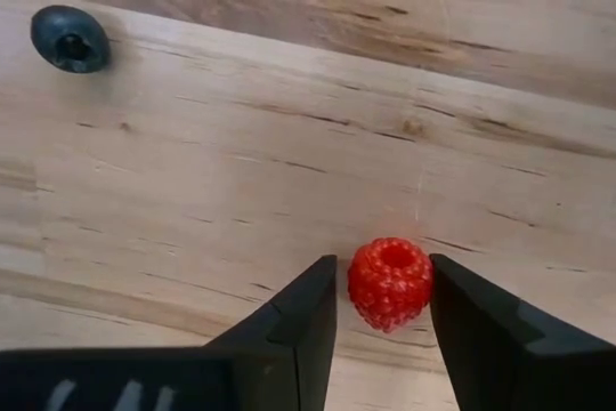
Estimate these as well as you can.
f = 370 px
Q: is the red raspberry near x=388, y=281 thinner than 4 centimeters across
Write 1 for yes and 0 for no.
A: 1
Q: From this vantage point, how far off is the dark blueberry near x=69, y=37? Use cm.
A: 8.7 centimeters
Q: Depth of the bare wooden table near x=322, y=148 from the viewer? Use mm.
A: 103 millimeters
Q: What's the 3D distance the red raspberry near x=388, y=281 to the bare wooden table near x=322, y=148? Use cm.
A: 4.0 centimeters
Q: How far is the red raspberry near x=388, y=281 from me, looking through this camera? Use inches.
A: 3.8 inches
